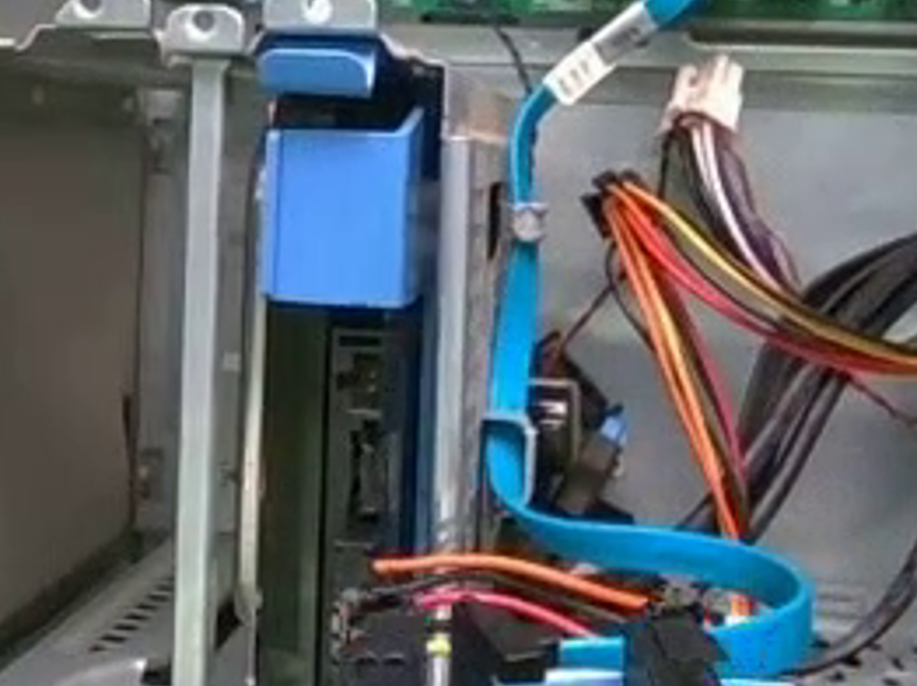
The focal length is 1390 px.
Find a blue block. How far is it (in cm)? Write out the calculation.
Pixel: (341, 197)
Edges: (343, 131), (343, 306)
Size in pixels = 306 − 131 = 175 px
Physical size ≈ 2.6 cm
Distance from the camera = focal length × physical size / size in pixels = 1390 × 2.6 / 175 = 20.7 cm
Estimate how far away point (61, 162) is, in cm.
31.5
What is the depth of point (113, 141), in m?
0.348
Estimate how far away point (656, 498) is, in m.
0.353
